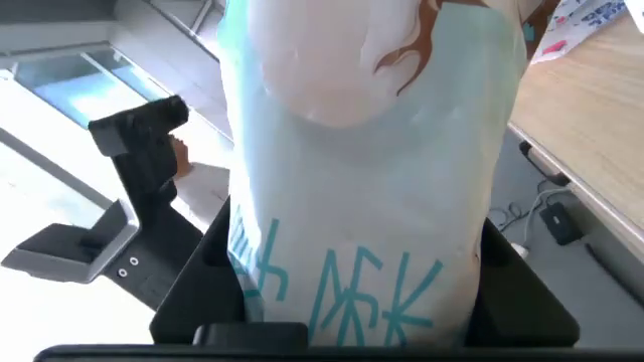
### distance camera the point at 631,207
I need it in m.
About 0.269 m from the camera.

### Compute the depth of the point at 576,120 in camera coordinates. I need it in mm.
I'd estimate 387 mm.

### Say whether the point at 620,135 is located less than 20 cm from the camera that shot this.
No

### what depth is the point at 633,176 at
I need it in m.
About 0.286 m from the camera.

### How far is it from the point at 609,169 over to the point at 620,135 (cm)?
Straight line: 4.6 cm.

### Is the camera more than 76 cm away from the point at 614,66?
No

